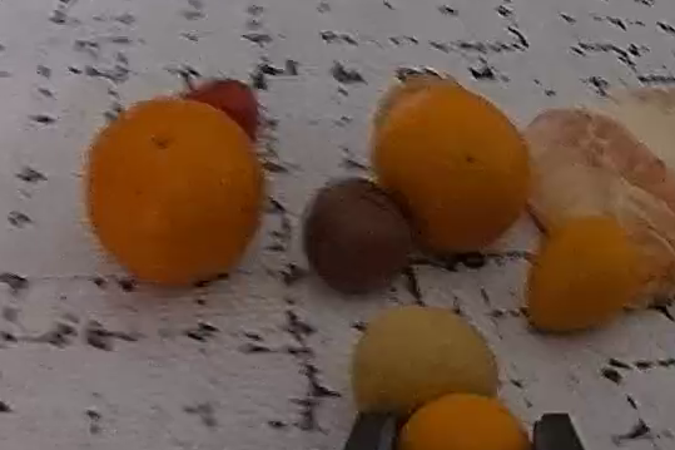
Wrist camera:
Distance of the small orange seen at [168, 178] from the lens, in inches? 7.3
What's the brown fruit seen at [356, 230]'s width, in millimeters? 24
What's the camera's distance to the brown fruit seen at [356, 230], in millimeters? 203
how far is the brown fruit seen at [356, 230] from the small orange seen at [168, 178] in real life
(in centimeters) 4.2
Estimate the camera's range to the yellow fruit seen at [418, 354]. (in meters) 0.171
